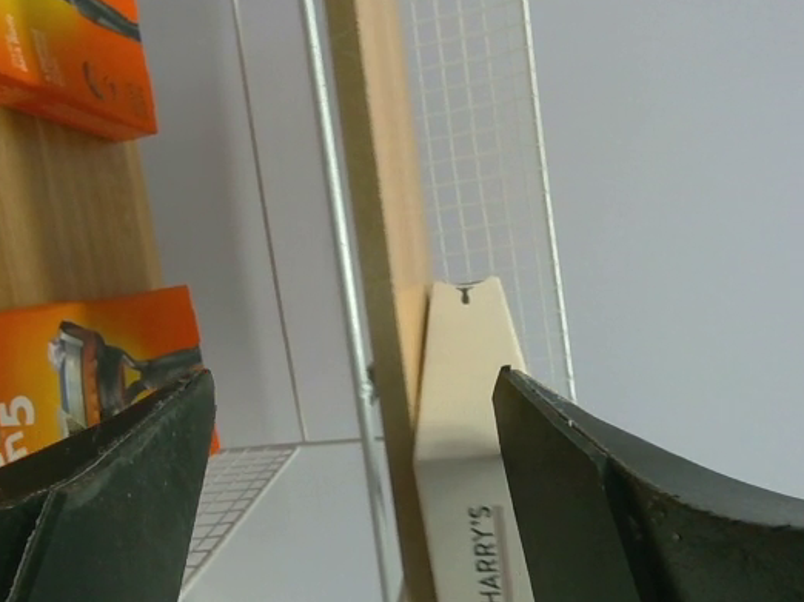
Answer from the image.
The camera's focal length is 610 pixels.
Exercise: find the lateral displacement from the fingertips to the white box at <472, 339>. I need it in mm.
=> Right: 44 millimeters
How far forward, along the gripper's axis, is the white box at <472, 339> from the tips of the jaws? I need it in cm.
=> Approximately 5.6 centimeters
